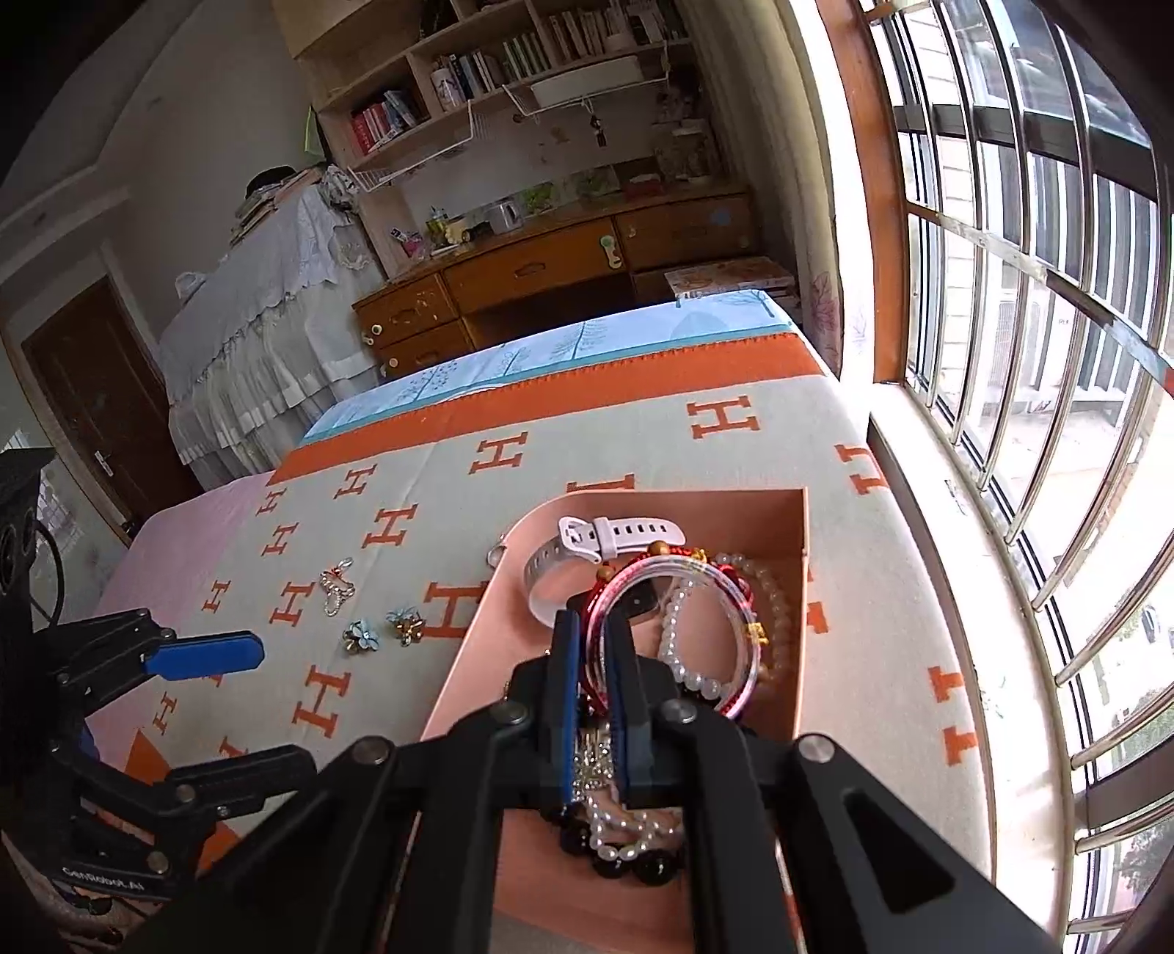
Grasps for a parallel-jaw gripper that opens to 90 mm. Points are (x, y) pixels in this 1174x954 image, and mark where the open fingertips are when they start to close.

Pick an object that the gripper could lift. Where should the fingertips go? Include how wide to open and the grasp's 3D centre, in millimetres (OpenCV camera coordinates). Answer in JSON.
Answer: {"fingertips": [[345, 670], [381, 605]], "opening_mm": 50, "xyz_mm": [-143, 84, 251]}

